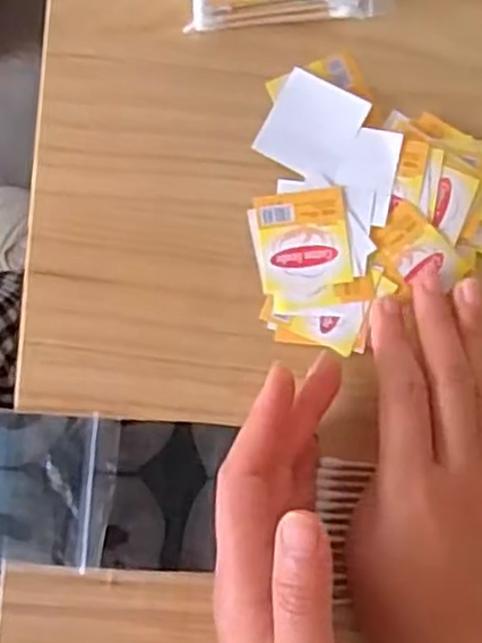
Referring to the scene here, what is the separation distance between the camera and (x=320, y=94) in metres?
0.362

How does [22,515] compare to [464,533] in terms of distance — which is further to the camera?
[22,515]

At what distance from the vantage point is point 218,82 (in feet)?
1.192

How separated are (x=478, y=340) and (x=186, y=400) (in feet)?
0.411

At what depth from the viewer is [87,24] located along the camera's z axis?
358 mm

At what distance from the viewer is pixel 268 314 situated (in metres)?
0.355

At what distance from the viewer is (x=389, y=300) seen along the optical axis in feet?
1.134

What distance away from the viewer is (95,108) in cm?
35.7

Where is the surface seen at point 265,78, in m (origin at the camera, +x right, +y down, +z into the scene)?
(0.011, -0.109, 0.363)

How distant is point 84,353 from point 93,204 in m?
0.065

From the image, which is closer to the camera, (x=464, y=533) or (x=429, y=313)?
(x=464, y=533)

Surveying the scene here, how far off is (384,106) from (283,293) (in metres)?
0.097

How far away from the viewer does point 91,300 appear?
350 millimetres

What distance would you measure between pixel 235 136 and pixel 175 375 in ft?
0.359

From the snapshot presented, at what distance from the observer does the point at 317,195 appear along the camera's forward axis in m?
0.359

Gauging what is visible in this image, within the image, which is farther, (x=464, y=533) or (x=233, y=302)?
(x=233, y=302)

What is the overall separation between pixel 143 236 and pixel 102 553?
5.34 inches

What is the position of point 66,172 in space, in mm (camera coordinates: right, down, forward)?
(-76, -65, 353)

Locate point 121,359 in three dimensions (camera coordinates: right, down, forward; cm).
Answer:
(-5.1, 1.6, 35.0)

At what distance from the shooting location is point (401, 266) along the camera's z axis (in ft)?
1.169

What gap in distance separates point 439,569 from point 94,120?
0.233 metres
